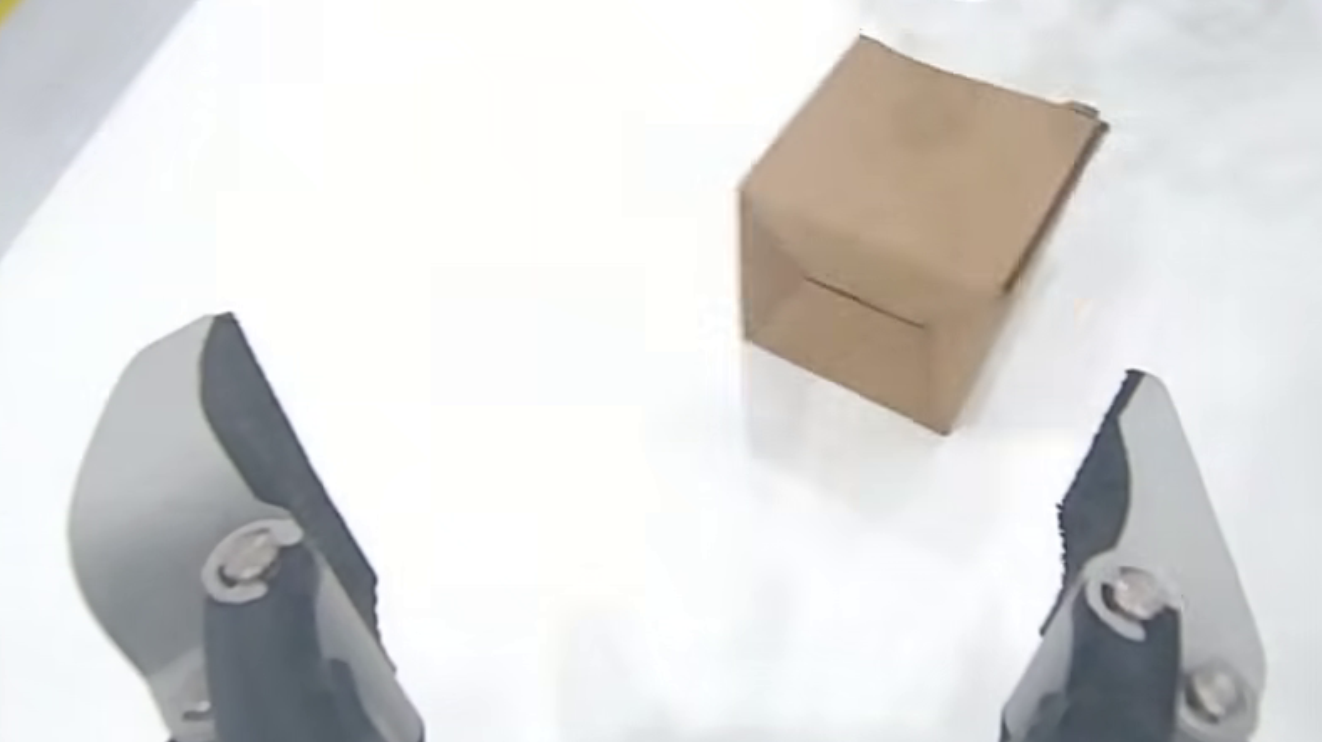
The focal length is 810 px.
The width across the cardboard works out to 8.1 centimeters.
